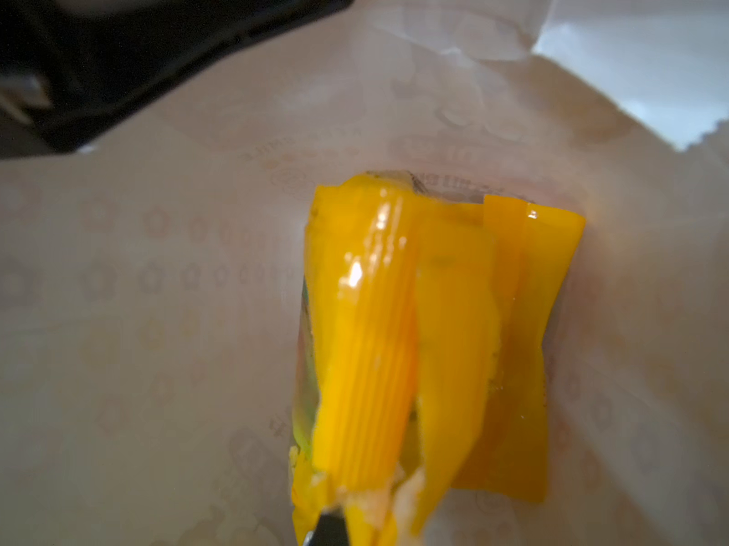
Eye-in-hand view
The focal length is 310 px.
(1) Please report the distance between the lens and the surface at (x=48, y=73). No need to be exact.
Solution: 0.05m
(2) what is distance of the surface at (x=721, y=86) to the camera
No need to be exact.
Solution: 0.05m
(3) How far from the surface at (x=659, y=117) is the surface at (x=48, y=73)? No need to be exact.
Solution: 0.11m
